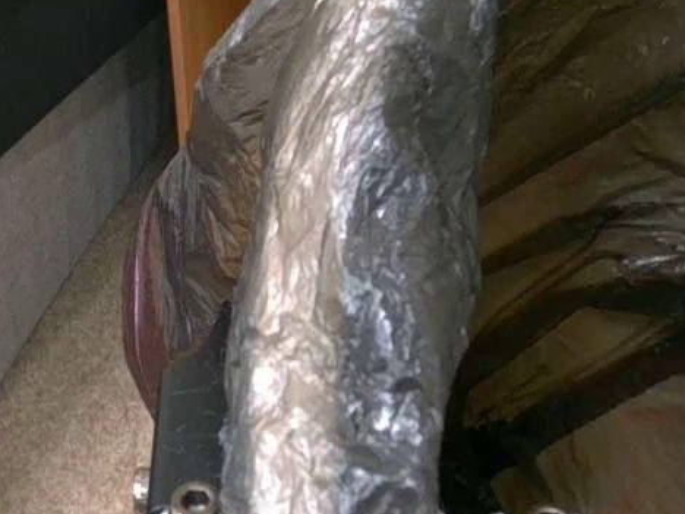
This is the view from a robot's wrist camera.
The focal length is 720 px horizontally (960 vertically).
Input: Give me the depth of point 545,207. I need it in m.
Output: About 0.222 metres.
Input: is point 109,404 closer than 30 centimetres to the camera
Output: Nope.
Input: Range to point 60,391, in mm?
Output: About 499 millimetres.
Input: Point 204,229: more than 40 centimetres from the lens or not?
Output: Nope.
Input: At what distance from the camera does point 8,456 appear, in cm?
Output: About 46.4 centimetres.
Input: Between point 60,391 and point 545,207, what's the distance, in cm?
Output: About 39.0 centimetres.
